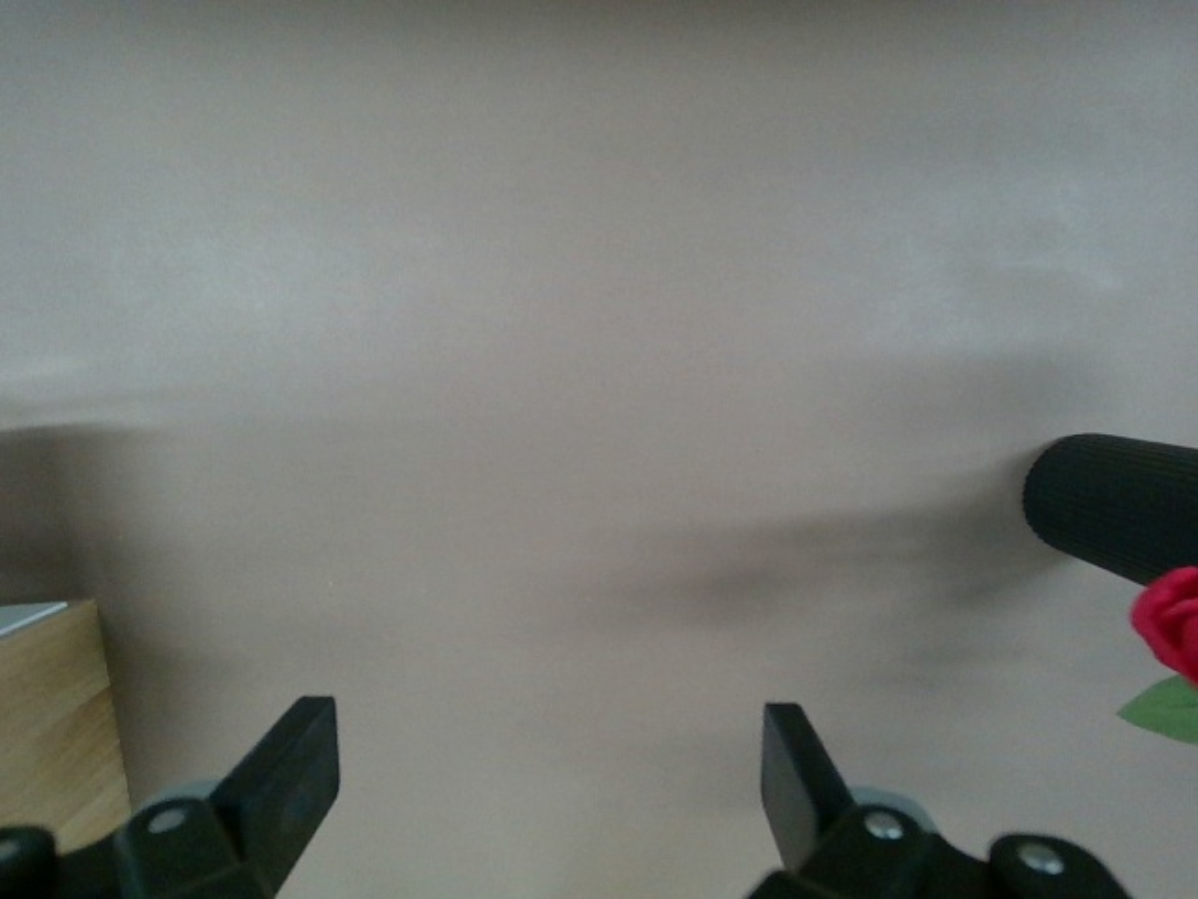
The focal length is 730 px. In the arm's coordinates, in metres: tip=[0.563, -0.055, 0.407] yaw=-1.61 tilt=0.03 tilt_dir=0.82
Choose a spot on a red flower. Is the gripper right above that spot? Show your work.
Red flower: pixel (1167, 607)
Where the gripper would land: (596, 479)
Error right in the picture: about 0.242 m
Error up in the picture: about -0.020 m
Picture right, in the arm's axes = (cos(yaw), sin(yaw)) = (cos(-1.61), sin(-1.61)) = (-0.039, -0.999)
Picture up, in the arm's axes = (-sin(yaw), cos(yaw)) = (0.999, -0.039)
Move = error right * picture right + error up * picture up = 0.242 * (-0.039, -0.999) + (-0.020) * (0.999, -0.039) = (-0.029, -0.241) m
Target = tip + move = (0.563, -0.055) + (-0.029, -0.241) = (0.534, -0.296) m
Distance to move = sqrt((-0.029)^2 + (-0.241)^2) = 0.243 m
Lined up (within 0.02 m)? 0.243 >= 0.02, so no
